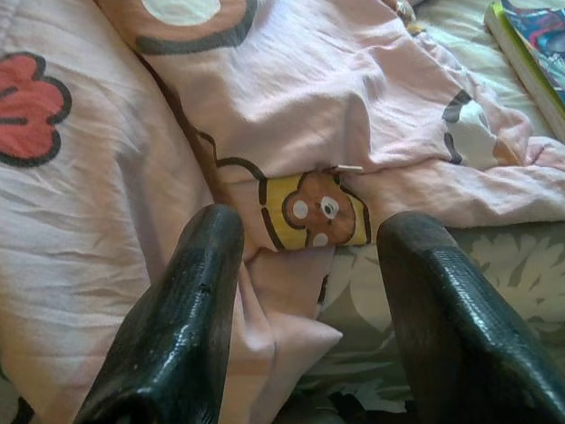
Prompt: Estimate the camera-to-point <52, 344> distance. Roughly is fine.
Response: about 15 cm

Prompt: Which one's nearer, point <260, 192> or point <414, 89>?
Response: point <260, 192>

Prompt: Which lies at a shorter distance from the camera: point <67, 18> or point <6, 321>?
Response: point <6, 321>

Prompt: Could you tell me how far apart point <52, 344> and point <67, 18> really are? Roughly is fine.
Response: about 16 cm

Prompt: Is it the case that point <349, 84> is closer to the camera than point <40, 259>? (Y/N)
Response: N

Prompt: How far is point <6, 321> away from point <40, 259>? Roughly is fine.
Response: about 3 cm

